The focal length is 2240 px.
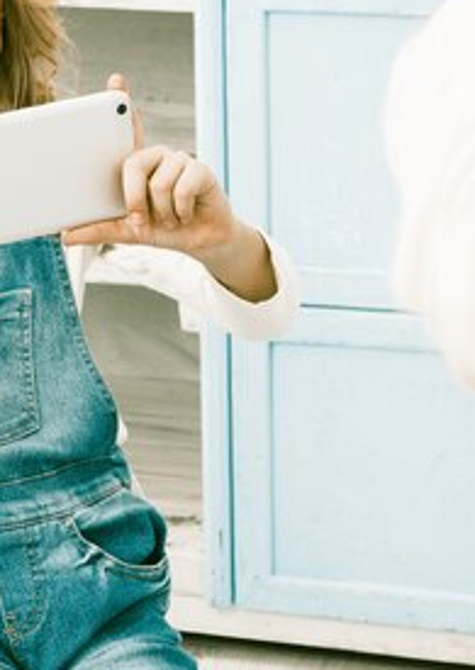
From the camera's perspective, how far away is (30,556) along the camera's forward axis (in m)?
1.80

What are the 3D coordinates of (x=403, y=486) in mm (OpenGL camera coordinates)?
(201, -183, -2723)

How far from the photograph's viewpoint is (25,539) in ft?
5.92

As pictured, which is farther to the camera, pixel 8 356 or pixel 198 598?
pixel 198 598

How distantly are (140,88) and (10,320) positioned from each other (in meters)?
1.33

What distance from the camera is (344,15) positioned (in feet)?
8.36

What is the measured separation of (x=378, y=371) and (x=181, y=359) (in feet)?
2.10

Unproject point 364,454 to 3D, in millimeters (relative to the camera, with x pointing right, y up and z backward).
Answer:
(154, -145, -2721)

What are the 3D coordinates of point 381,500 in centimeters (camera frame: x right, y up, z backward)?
(18, -20, -274)

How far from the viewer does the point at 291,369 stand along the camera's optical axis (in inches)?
107

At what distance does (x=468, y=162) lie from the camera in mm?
884

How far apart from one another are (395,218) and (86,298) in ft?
2.58

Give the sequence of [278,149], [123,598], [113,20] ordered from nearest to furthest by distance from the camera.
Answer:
[123,598], [278,149], [113,20]

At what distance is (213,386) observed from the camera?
273cm

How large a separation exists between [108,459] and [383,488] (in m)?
0.89

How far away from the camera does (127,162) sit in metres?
1.75

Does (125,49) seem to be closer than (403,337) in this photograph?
No

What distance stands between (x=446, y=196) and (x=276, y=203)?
5.78 ft

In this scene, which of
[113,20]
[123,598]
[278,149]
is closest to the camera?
[123,598]

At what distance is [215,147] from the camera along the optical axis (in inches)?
104

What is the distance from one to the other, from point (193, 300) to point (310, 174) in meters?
0.72

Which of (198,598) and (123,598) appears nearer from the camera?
(123,598)

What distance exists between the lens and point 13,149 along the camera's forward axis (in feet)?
5.62
